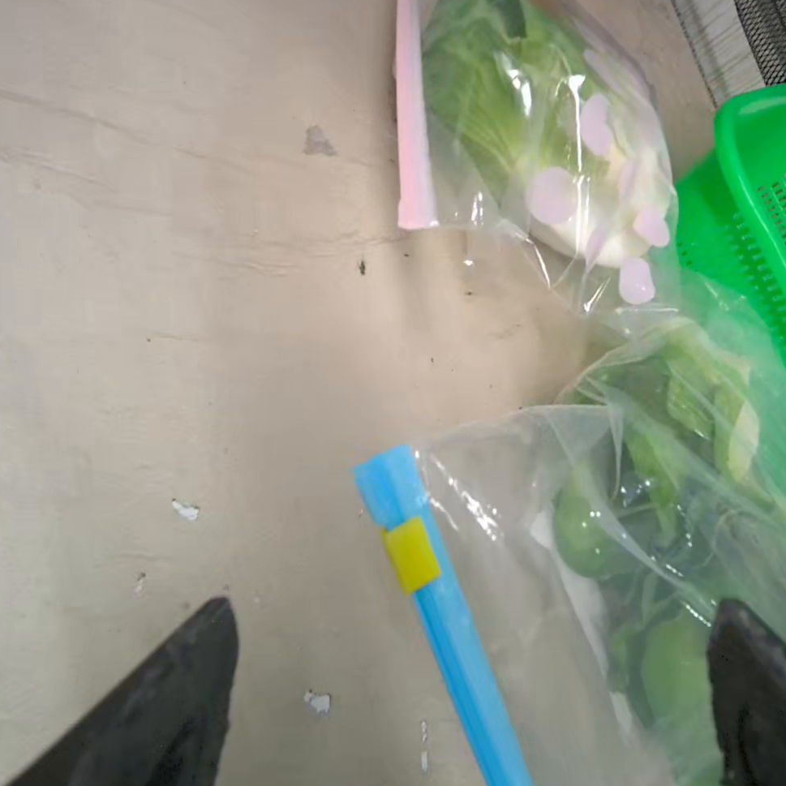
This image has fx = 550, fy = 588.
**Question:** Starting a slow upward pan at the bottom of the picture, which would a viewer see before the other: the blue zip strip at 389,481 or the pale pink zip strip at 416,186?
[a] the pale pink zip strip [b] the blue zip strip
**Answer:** b

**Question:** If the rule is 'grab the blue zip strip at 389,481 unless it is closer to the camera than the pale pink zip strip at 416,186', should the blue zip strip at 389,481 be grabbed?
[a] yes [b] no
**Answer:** b

